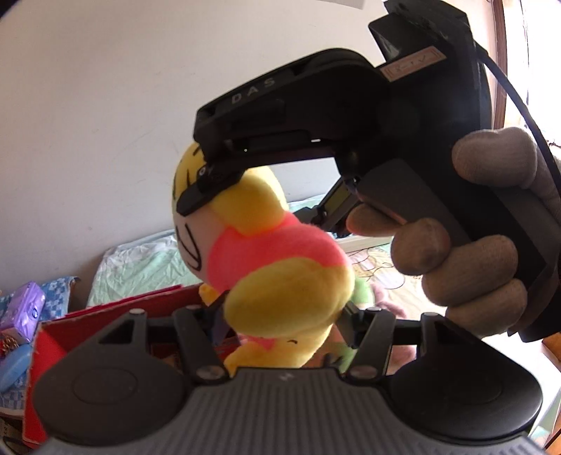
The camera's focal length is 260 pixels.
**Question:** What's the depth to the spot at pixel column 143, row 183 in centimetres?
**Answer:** about 56.0 cm

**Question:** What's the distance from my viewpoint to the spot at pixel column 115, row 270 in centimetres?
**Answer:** about 51.0 cm

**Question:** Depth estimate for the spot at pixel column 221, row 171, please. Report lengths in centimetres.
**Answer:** about 11.7 cm

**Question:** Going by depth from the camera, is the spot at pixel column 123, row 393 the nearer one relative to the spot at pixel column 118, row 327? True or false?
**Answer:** true

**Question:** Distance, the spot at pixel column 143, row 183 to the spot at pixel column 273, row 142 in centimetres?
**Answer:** about 57.7 cm

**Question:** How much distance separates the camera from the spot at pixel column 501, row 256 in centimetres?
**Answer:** about 6.8 cm

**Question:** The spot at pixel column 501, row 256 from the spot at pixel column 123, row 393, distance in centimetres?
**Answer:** about 11.9 cm

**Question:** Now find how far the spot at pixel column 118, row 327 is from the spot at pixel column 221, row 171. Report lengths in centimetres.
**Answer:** about 8.1 cm

